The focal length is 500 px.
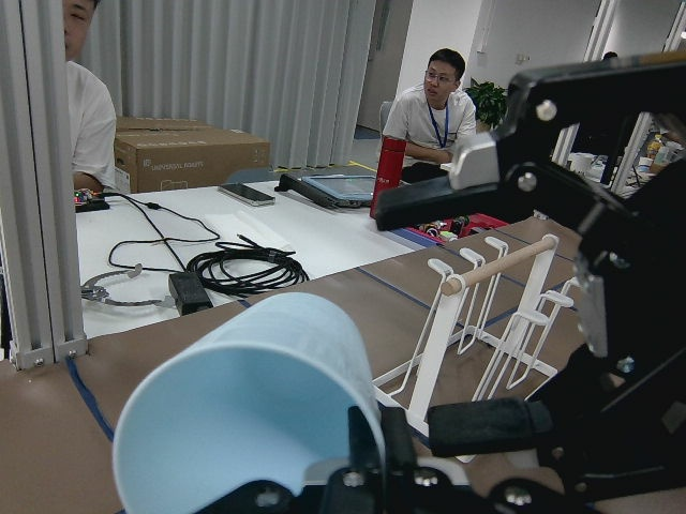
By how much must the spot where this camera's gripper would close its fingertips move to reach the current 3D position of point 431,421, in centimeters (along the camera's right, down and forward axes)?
(2.3, 0.9, 4.4)

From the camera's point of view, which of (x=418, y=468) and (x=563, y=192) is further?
(x=563, y=192)

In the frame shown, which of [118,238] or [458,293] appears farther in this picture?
[118,238]

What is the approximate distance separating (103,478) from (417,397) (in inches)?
11.58

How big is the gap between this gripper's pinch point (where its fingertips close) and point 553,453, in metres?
0.069

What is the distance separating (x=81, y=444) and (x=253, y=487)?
40.9 cm

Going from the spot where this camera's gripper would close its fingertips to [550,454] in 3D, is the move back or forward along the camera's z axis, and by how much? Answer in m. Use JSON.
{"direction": "forward", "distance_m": 0.022}

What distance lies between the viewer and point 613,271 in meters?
0.150

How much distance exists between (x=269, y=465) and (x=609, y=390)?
122 millimetres

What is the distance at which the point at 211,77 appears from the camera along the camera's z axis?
3.714 meters

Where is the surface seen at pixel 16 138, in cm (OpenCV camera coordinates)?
(-27.6, -10.1, 41.5)

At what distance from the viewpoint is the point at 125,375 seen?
525 mm

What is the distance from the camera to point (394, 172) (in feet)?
4.246

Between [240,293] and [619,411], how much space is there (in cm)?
74.7

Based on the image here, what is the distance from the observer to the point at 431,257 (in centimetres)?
97.3

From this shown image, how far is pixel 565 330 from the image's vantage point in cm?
78.2

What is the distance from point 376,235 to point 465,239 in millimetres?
241

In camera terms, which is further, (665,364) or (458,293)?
(458,293)

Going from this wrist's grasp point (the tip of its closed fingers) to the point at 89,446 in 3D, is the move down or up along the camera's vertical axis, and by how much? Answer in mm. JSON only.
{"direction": "down", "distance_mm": 107}

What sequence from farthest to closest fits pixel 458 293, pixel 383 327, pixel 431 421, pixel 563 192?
pixel 383 327
pixel 458 293
pixel 431 421
pixel 563 192

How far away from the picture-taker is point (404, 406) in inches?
21.68

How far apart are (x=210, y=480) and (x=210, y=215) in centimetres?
107.6

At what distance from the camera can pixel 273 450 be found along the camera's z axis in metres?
0.190

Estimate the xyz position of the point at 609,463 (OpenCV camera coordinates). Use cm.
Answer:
(9.2, 7.2, 17.4)

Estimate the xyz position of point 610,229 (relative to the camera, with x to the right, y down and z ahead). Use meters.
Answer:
(0.079, -0.009, 0.148)

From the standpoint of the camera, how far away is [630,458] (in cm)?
17.1

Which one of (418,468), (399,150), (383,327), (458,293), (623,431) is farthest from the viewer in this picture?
(399,150)
